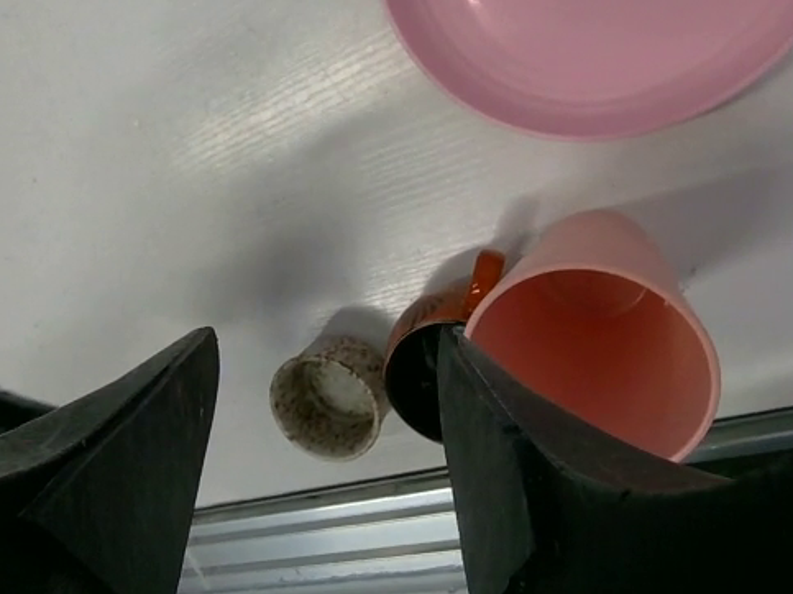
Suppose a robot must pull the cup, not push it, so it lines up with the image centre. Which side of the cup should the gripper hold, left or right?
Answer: left
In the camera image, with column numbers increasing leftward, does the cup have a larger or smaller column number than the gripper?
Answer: smaller
